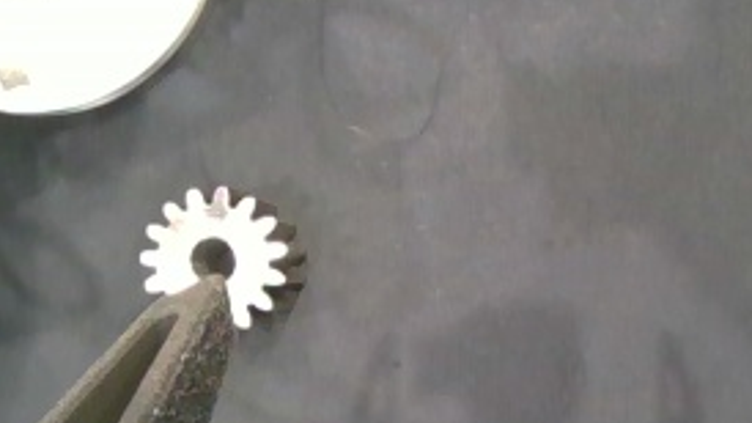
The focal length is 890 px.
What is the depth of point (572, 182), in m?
0.327
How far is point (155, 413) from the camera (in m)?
0.097
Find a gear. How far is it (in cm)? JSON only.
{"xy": [223, 237], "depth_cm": 31.8}
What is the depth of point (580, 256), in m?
0.329
